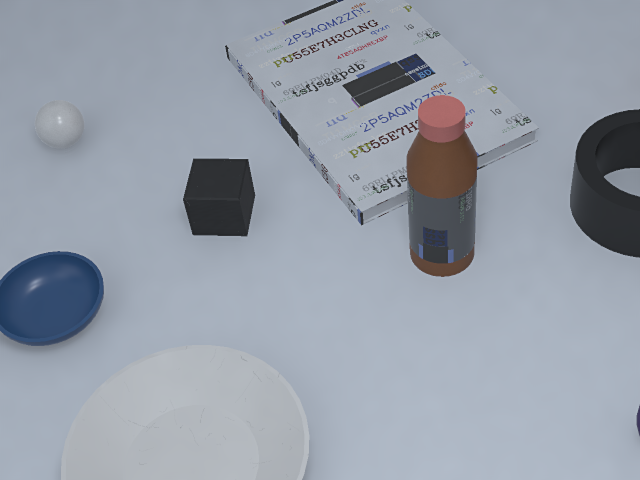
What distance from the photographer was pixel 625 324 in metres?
0.721

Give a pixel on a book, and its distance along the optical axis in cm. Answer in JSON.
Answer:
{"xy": [370, 95], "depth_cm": 87.2}

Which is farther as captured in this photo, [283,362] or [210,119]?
[210,119]

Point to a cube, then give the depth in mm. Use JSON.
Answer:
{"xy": [219, 197], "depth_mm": 774}

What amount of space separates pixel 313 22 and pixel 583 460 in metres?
0.465

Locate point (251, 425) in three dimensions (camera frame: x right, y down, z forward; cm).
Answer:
(-4.4, 12.0, 69.0)

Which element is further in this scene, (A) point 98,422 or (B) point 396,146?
(B) point 396,146

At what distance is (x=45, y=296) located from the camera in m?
0.777

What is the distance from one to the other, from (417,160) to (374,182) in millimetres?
119

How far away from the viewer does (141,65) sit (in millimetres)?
947

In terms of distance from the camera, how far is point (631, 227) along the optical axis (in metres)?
0.736

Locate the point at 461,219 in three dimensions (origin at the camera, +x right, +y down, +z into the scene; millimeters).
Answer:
(96, -14, 719)

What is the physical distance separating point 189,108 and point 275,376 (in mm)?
304

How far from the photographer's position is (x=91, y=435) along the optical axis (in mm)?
681

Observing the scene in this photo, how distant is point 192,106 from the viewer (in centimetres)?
90.5

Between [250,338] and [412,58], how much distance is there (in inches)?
11.78

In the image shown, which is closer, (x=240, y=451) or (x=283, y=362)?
(x=240, y=451)

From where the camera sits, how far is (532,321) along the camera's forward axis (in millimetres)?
729

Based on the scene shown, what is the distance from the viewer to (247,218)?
31.52 inches
